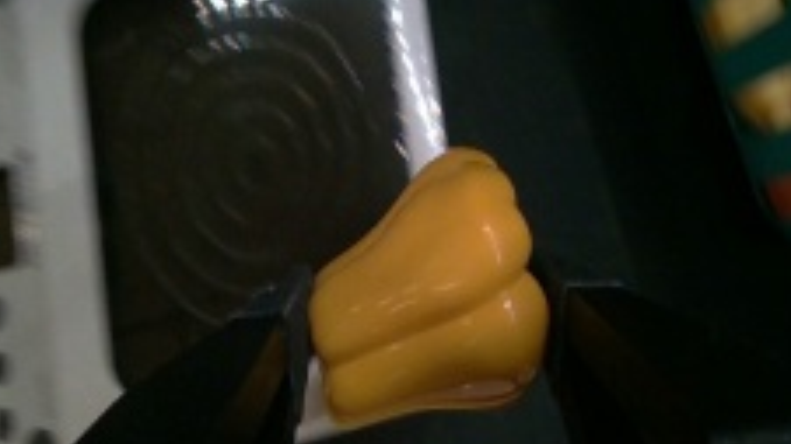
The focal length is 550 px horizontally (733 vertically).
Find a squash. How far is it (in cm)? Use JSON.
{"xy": [432, 291], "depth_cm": 11.6}
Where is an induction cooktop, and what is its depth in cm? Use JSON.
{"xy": [155, 141], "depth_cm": 18.8}
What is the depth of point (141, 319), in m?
0.18
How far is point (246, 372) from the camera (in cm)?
9.2
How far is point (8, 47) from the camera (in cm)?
18.0
